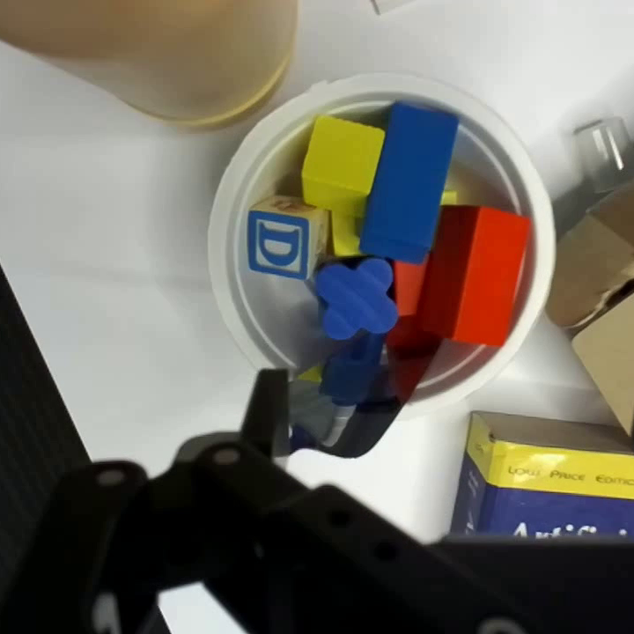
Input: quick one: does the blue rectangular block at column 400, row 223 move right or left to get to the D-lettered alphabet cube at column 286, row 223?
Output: left
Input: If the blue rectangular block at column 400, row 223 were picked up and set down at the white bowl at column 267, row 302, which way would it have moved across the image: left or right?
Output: left
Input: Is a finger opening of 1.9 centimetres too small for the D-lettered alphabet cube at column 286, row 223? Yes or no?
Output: yes
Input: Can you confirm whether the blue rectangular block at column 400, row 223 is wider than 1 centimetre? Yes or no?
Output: yes
